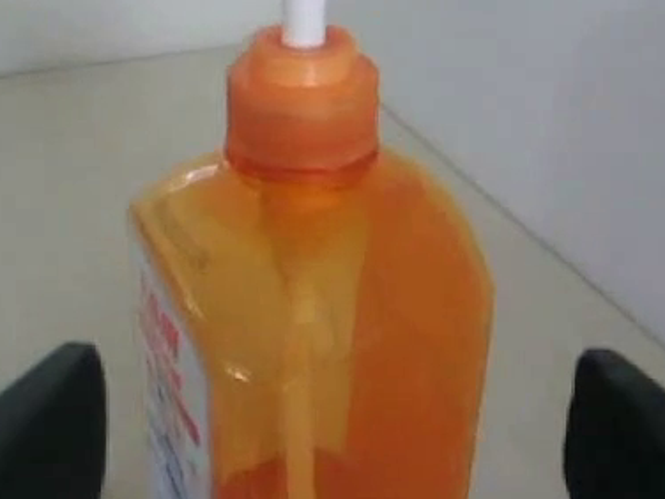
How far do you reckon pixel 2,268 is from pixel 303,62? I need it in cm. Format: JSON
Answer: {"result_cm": 38.8}
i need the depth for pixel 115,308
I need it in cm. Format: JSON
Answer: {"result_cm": 49.1}
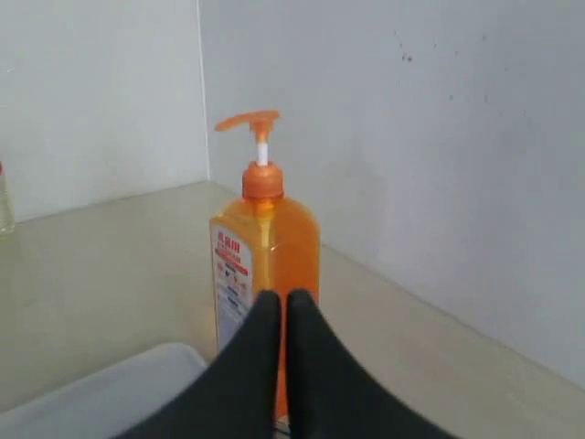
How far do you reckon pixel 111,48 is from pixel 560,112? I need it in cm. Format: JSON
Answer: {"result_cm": 72.7}
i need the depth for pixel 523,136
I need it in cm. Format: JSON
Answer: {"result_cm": 44.2}
